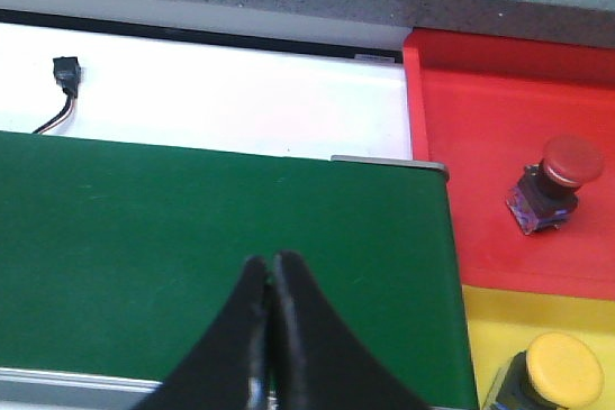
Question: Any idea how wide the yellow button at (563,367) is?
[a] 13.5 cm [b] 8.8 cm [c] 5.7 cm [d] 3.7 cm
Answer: [d] 3.7 cm

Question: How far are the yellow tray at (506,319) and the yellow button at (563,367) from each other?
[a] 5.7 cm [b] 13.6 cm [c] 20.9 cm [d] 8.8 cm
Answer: [d] 8.8 cm

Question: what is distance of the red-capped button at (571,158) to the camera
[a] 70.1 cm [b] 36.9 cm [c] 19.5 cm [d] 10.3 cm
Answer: [b] 36.9 cm

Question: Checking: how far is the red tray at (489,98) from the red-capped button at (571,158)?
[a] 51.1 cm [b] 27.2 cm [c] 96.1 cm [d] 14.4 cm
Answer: [d] 14.4 cm

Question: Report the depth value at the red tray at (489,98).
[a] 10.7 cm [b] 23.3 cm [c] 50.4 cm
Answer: [c] 50.4 cm

